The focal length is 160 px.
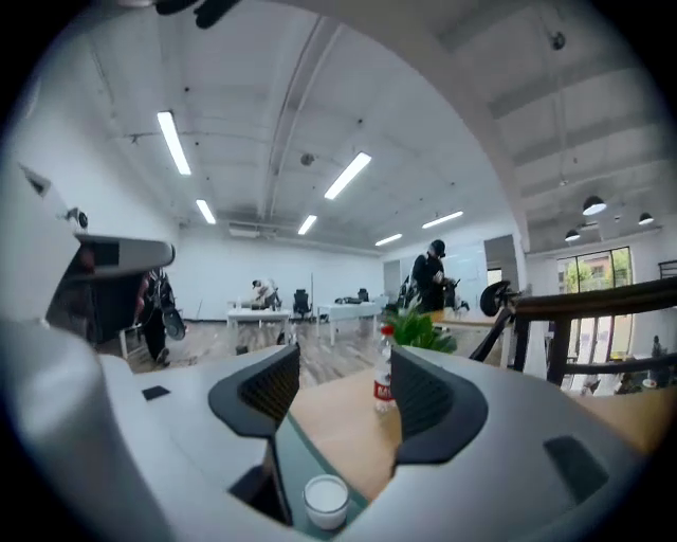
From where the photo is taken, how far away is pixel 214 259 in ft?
15.756

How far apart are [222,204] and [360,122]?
437.0 cm

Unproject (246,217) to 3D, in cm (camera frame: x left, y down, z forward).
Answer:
(314.7, -175.9, 473.8)

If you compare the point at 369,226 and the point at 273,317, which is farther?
the point at 369,226

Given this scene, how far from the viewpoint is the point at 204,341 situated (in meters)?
2.741

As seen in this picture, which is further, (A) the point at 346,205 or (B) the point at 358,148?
(A) the point at 346,205

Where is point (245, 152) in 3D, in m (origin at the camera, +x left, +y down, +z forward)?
(1.854, -2.268, 2.424)

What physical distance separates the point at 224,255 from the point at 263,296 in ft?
7.245

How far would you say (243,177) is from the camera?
3090mm

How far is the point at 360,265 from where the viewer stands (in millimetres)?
7217

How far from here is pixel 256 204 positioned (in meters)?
4.290

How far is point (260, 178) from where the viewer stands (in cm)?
314.8

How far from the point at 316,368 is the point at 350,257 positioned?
5363mm

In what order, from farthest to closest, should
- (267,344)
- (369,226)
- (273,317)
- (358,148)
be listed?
(369,226)
(267,344)
(358,148)
(273,317)

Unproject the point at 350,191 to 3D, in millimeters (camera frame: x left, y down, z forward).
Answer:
(-226, -2162, 4108)

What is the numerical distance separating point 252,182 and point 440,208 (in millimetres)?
5607

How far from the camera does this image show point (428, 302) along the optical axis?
2052mm

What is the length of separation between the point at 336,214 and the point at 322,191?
1434mm

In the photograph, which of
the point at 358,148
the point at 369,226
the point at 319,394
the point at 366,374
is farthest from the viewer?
the point at 369,226

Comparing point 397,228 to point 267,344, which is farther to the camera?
point 397,228

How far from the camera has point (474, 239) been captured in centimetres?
413.1

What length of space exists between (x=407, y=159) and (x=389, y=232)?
158.26 inches

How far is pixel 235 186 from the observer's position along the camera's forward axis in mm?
3367
